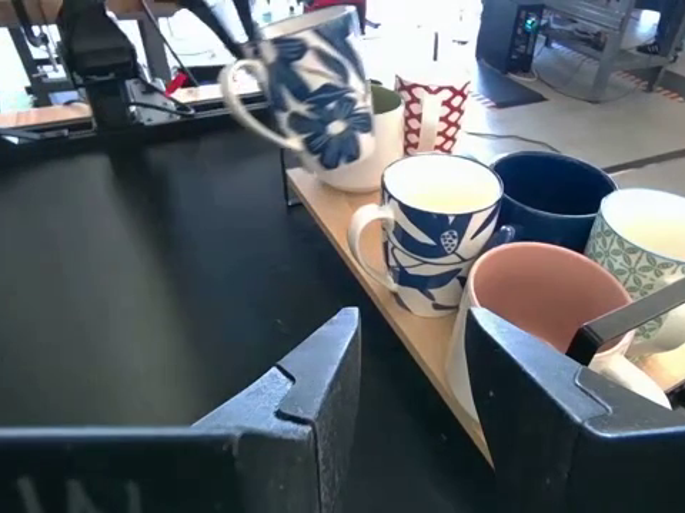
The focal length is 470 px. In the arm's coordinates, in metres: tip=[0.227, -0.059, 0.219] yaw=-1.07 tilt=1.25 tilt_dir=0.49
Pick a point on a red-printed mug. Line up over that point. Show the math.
Red-printed mug: pixel (433, 116)
Where the gripper would land: below the image
Offset right in the image ~ 0.047 m
Offset up in the image ~ 0.372 m
Image right, in the arm's axes = (cos(yaw), sin(yaw)) = (cos(-1.07), sin(-1.07)) = (0.480, -0.877)
Image up, in the arm's axes = (-sin(yaw), cos(yaw)) = (0.877, 0.480)
Move = offset right * image right + offset up * image up = 0.047 * (0.480, -0.877) + 0.372 * (0.877, 0.480) = (0.349, 0.137) m
New position = tip + move = (0.227, -0.059) + (0.349, 0.137) = (0.576, 0.078) m
Length of the move = sqrt(0.349**2 + 0.137**2) = 0.375 m
Already lined up (within 0.02 m)? 0.375 >= 0.02, so no
